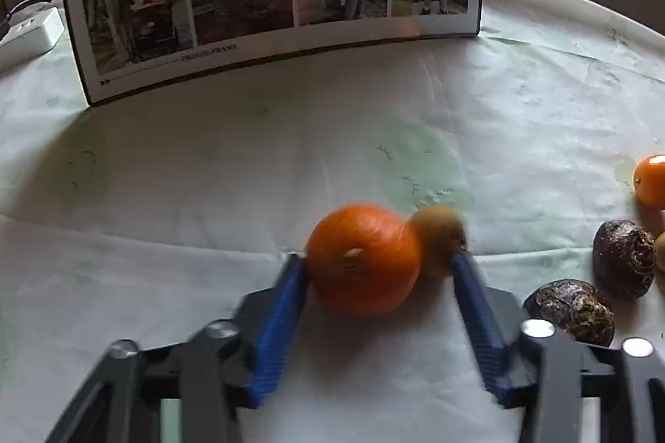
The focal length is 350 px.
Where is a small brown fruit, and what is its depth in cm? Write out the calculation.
Position in the image: (439, 225)
Edge pixels: (432, 205), (448, 276)
Apparent span = √((448 - 432)² + (276 - 205)²) = 73 px
Physical span ≈ 2.7 cm
Depth = focal length · physical span / apparent span = 350 · 2.7 / 73 = 12.9 cm
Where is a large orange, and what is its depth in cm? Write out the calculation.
Position in the image: (362, 251)
Edge pixels: (306, 257), (420, 261)
Apparent span = √((420 - 306)² + (261 - 257)²) = 114 px
Physical span ≈ 3.6 cm
Depth = focal length · physical span / apparent span = 350 · 3.6 / 114 = 11.1 cm
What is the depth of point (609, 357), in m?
0.07
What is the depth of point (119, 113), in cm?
16.8
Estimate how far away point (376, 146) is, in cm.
17.6
